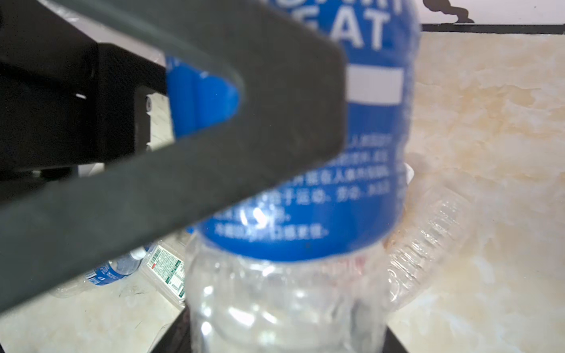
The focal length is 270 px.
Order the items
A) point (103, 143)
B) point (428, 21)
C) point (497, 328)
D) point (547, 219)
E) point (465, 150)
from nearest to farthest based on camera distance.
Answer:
point (103, 143) → point (497, 328) → point (547, 219) → point (465, 150) → point (428, 21)

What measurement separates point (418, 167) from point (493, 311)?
0.152 m

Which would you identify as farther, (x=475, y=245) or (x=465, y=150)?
(x=465, y=150)

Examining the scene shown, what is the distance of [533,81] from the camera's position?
0.336 m

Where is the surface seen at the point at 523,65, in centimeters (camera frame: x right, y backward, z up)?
(31.2, -34.8, 13.5)

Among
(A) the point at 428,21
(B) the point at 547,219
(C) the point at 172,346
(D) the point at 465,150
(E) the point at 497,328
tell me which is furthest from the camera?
(A) the point at 428,21

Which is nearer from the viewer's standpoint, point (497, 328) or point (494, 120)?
point (497, 328)

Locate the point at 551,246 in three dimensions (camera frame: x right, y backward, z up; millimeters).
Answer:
(256, -267, -62)

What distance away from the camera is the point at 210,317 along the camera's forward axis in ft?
0.200

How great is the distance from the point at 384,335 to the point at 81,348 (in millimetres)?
484

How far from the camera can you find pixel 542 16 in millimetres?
378

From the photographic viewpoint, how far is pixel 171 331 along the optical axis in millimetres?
80

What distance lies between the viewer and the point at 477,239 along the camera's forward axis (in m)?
0.288

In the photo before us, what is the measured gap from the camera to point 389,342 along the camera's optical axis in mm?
75

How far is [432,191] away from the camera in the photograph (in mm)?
321

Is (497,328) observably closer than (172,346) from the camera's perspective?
No

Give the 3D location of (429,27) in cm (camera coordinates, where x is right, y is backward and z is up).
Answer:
(24.6, -44.4, 23.5)

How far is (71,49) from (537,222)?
387mm

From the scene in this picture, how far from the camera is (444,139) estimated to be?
0.342m

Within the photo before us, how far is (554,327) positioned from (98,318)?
53.6 cm

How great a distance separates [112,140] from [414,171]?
328mm

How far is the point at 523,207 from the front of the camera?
28.6 cm
